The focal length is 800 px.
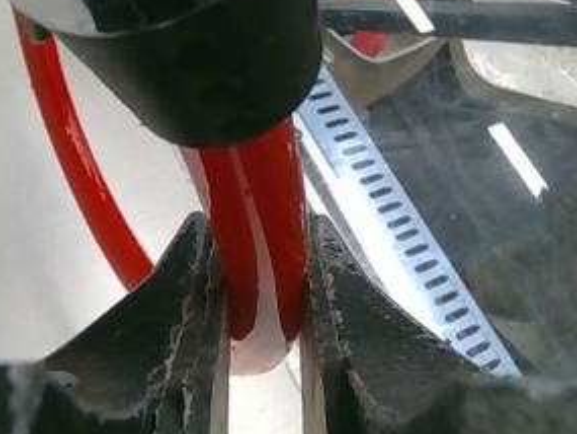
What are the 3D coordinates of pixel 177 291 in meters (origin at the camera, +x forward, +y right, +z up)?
(0.103, -0.014, -0.009)

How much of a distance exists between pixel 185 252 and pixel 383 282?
13.86 inches

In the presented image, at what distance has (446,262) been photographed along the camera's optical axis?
48.6 centimetres

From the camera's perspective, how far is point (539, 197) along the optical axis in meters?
0.538

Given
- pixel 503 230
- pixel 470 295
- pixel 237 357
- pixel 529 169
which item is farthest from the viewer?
pixel 529 169

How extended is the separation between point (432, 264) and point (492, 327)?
0.050 metres

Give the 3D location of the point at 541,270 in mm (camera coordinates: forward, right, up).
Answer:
(508, 159, -33)

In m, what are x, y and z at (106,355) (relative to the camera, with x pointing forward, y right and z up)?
(0.083, -0.019, -0.014)

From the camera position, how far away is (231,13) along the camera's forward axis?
0.071m

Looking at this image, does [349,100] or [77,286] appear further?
[349,100]

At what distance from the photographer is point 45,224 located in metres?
0.411

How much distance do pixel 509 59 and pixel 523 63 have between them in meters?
0.012

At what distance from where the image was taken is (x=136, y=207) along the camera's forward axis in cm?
43.4

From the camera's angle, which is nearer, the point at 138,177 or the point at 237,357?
the point at 237,357

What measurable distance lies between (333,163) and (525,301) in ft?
0.470

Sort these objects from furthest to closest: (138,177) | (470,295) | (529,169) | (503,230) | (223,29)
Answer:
(529,169) → (503,230) → (470,295) → (138,177) → (223,29)

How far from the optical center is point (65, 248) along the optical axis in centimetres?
40.8

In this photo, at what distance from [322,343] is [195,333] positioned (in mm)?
15

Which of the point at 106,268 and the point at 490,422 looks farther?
the point at 106,268

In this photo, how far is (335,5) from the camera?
56.5 centimetres

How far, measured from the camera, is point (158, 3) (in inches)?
2.66

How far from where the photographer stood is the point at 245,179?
0.318 feet
